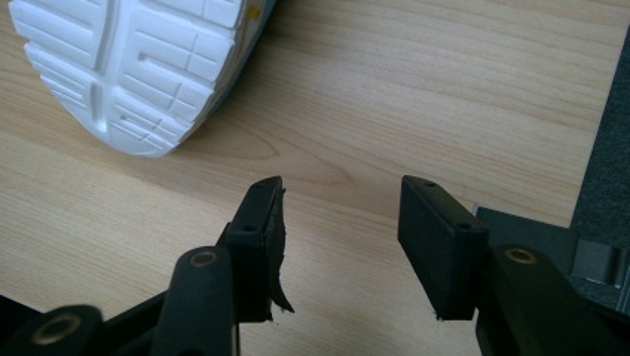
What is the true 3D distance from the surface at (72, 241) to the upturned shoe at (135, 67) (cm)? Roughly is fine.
11 cm
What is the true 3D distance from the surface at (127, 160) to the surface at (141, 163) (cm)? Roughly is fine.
1 cm
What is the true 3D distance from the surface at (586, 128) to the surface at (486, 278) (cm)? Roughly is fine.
13 cm
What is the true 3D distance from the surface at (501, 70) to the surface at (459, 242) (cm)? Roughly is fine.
13 cm
